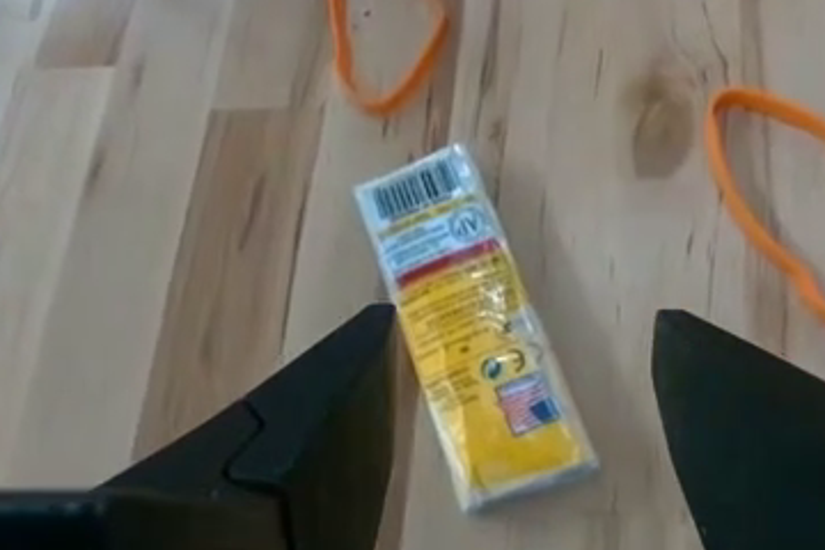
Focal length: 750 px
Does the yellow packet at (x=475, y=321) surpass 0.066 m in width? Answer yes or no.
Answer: no
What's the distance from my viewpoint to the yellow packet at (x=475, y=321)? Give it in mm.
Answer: 199 mm
